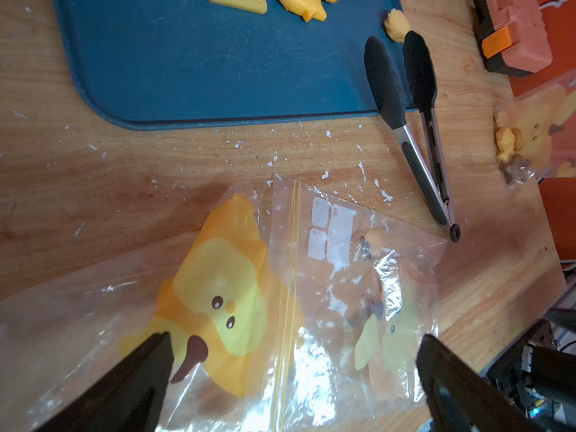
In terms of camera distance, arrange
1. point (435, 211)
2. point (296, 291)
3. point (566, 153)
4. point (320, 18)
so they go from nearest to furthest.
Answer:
point (296, 291) → point (320, 18) → point (435, 211) → point (566, 153)

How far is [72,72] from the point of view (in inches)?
6.38

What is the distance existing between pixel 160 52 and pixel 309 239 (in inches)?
7.41

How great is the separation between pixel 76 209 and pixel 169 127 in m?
0.08

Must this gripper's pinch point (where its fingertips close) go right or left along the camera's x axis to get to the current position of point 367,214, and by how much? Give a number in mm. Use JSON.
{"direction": "right", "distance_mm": 84}

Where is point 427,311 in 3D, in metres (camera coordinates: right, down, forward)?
(0.164, 0.104, 0.282)

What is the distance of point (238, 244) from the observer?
16.9 cm

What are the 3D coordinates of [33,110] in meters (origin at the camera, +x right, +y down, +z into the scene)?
(-0.160, -0.062, 0.155)

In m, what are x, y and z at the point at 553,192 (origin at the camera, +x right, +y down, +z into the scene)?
(0.568, -0.046, 0.498)

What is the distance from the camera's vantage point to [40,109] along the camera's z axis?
15.6 centimetres

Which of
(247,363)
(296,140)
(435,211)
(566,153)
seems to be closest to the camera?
(247,363)

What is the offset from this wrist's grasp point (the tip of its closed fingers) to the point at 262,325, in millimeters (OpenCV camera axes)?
(-20, 23, 74)

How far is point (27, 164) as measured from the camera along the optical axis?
0.15 meters

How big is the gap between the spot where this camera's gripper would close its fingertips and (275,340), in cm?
9.0

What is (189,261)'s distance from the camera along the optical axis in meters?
0.15

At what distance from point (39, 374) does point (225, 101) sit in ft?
0.67

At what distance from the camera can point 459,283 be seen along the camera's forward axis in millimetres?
317

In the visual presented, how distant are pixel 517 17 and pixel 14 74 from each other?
26.83 inches

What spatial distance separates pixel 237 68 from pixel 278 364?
0.748 ft

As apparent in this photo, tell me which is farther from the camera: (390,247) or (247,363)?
(390,247)

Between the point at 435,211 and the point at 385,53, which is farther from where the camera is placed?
the point at 435,211

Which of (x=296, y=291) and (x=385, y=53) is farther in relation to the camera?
(x=385, y=53)

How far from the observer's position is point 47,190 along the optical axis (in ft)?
0.50

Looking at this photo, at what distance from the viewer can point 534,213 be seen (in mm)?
451

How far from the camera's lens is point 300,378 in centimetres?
19.8

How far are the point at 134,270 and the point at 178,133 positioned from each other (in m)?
0.10

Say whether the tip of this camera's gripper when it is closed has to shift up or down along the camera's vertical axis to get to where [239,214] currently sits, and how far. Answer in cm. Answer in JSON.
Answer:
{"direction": "up", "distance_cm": 4.9}
